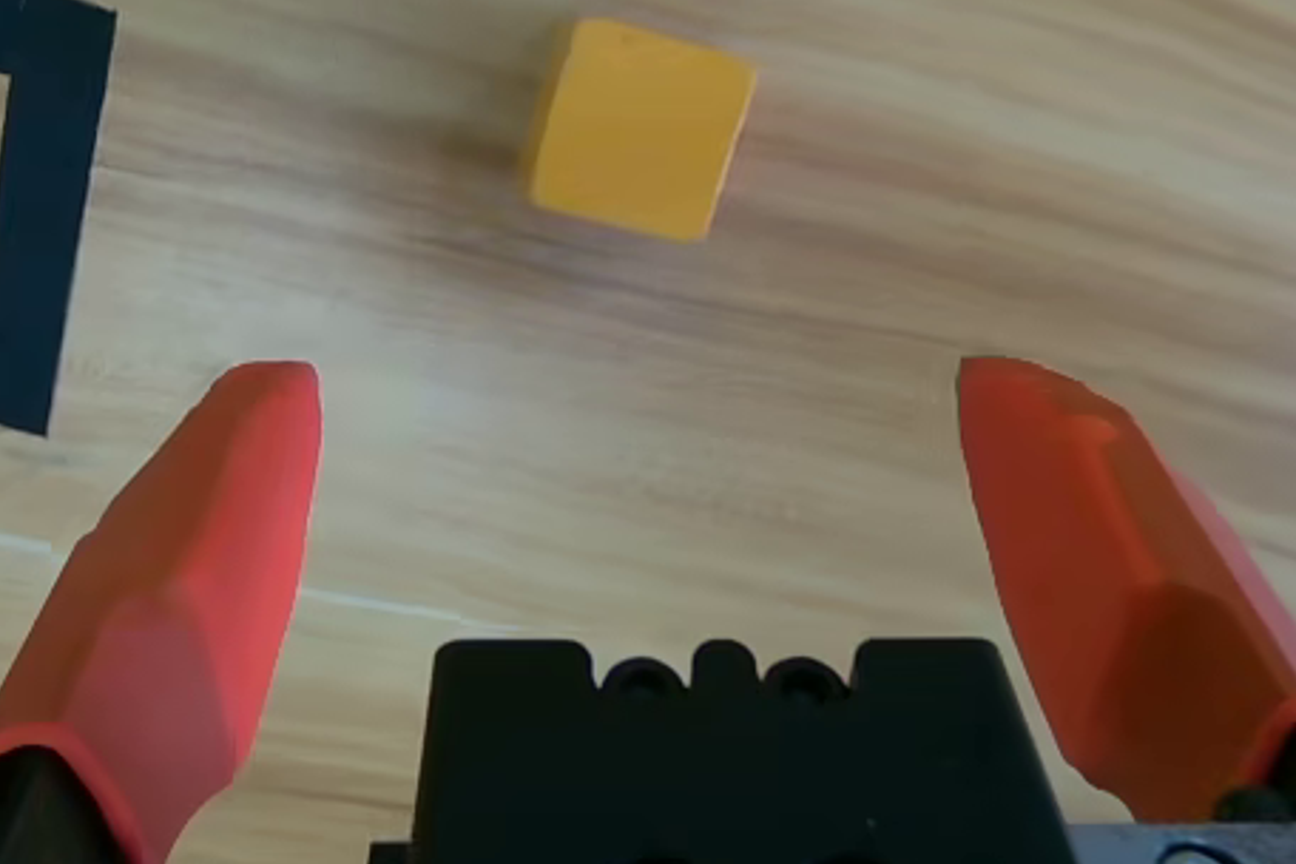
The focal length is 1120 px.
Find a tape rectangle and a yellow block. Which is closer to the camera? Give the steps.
Tape rectangle: pixel (38, 200), depth ≈ 25.2 cm
Yellow block: pixel (640, 129), depth ≈ 22.5 cm
Comparison: 22.5 < 25.2
Answer: yellow block
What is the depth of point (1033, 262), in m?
0.288
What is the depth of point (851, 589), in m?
0.308
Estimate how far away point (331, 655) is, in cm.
29.3
